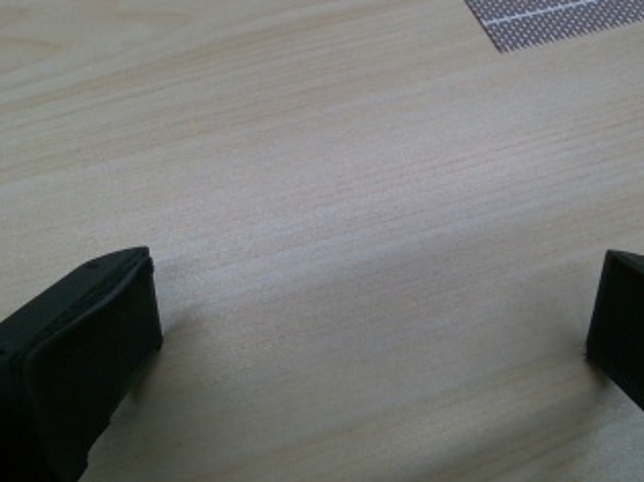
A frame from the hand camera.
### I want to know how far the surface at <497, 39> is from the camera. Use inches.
5.4

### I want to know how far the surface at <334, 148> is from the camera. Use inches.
4.7

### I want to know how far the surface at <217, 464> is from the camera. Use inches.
3.4

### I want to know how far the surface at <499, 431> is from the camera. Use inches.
3.5

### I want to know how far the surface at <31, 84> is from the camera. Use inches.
5.3

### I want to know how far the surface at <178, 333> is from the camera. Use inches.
3.9

